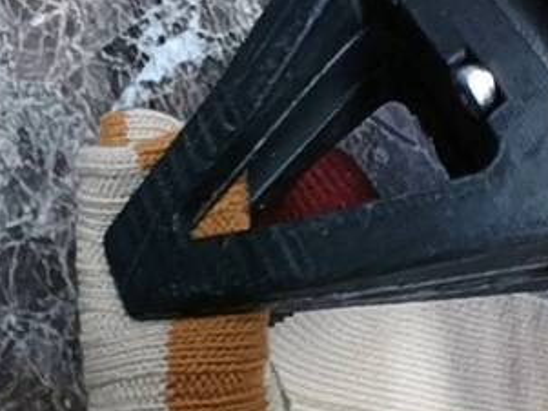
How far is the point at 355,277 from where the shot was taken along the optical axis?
83mm

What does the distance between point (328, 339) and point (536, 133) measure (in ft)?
0.25

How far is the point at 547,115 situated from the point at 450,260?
0.072 ft

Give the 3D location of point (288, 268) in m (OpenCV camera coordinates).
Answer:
(0.002, 0.009, 0.088)

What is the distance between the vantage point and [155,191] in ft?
0.33

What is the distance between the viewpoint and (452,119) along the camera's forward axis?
3.38 inches

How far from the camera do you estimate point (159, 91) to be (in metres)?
0.13

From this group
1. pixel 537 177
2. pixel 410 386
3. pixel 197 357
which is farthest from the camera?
pixel 410 386

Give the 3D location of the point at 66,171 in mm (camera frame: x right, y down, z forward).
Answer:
(-41, -7, 119)

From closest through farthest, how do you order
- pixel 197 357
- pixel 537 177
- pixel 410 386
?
pixel 537 177 < pixel 197 357 < pixel 410 386

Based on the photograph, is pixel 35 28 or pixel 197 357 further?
pixel 35 28

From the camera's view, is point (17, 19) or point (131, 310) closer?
point (131, 310)

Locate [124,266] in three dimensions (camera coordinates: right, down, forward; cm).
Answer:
(-2.5, 1.0, 10.2)

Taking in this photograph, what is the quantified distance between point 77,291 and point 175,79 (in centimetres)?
5.3

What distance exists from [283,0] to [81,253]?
0.185ft

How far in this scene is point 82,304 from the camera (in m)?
0.10

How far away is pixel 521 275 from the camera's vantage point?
0.10m

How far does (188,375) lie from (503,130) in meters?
0.06

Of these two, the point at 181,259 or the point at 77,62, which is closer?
the point at 181,259

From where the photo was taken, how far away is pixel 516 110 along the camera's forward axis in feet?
0.24

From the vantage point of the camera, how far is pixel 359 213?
8.4 centimetres

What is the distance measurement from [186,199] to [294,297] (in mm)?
24

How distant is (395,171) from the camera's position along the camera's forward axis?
0.537ft
